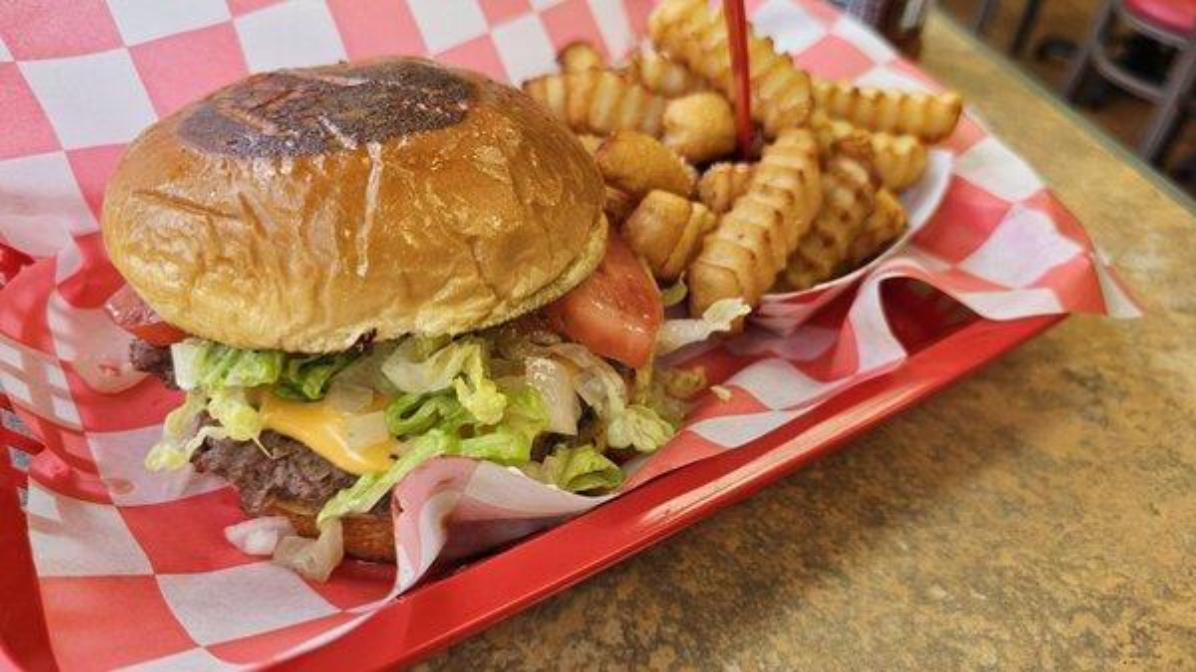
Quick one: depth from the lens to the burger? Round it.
around 27 cm

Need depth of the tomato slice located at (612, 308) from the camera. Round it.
around 30 cm

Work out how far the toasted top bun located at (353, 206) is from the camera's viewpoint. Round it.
around 27 cm

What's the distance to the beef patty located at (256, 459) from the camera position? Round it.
around 29 cm

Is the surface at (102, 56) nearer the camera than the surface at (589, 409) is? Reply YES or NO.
NO

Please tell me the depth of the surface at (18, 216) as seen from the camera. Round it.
around 34 cm

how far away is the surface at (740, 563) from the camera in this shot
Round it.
around 29 cm

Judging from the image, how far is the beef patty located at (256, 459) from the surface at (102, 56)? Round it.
around 14 cm

